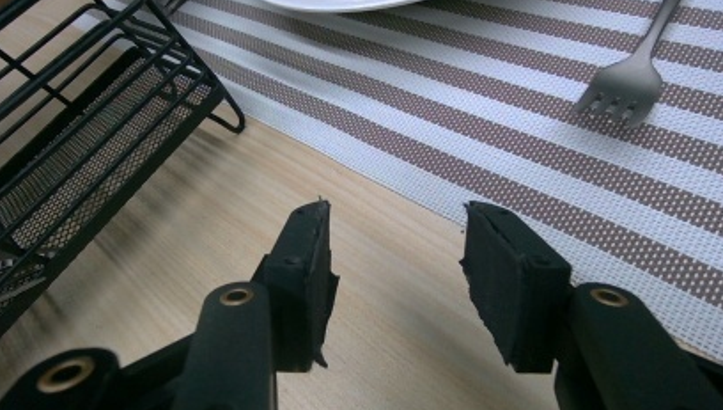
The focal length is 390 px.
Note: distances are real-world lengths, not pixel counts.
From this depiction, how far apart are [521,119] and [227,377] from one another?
15.0cm

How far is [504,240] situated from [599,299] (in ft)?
0.064

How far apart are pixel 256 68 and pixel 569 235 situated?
184 millimetres

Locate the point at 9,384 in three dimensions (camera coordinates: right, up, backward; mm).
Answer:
(-150, -77, -165)

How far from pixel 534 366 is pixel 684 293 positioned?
0.078 metres

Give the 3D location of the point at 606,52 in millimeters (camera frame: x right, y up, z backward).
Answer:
(107, 66, -166)

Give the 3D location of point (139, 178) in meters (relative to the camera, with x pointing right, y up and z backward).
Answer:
(-0.094, 0.011, -0.163)

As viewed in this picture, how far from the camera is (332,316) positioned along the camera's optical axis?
0.141 m

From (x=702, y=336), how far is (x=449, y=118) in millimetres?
114

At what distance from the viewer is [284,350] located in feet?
0.238

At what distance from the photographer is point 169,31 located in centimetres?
15.1

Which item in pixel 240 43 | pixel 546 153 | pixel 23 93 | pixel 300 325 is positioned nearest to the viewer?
pixel 300 325

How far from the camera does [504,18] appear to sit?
7.55 inches

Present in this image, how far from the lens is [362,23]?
8.57 inches

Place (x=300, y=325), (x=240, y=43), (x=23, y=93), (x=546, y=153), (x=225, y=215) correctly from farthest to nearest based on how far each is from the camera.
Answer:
(x=240, y=43) > (x=225, y=215) > (x=546, y=153) > (x=23, y=93) > (x=300, y=325)

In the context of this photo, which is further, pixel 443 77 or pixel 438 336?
pixel 443 77

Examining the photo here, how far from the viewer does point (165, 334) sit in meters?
0.155

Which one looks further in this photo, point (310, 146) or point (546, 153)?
point (310, 146)

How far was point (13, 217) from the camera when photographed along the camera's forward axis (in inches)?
8.19

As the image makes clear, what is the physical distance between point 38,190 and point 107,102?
0.384 ft

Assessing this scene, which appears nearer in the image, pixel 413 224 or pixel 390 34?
pixel 413 224

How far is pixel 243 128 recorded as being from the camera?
0.660 feet

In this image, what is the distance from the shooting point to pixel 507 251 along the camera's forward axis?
2.95 inches
